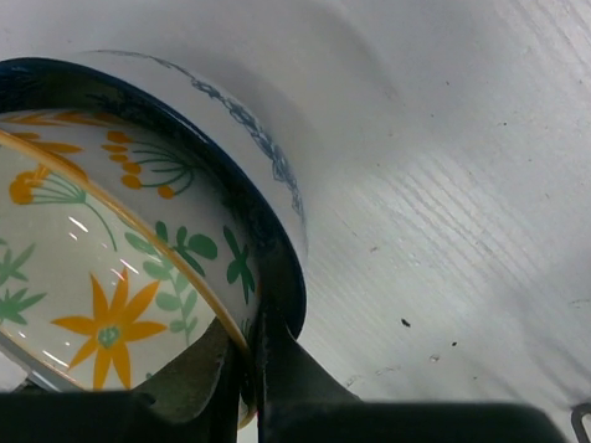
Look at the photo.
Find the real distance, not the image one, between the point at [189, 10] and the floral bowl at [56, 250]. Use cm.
About 9.7 centimetres, straight-line.
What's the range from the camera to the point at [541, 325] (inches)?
Roughly 7.5 inches from the viewpoint.
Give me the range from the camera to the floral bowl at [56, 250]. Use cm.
Estimated at 17.3 centimetres.
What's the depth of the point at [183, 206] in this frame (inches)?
It's roughly 4.4 inches from the lens.
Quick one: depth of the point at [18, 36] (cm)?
18.6 centimetres or so.
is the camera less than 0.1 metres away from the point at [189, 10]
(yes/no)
no
